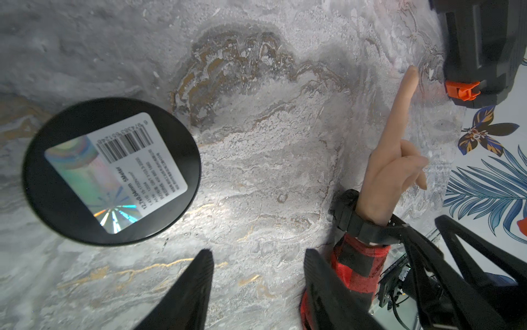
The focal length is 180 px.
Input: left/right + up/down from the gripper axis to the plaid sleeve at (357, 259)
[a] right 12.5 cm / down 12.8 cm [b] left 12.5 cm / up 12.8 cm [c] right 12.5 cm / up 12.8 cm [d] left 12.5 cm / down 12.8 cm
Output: a
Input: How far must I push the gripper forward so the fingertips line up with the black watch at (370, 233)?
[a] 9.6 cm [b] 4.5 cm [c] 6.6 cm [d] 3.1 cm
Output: a
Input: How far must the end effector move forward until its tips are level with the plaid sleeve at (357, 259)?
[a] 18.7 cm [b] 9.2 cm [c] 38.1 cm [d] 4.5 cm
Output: b
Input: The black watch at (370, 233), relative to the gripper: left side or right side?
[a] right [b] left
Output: a
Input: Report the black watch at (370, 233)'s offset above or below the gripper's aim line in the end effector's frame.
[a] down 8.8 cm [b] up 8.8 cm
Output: a
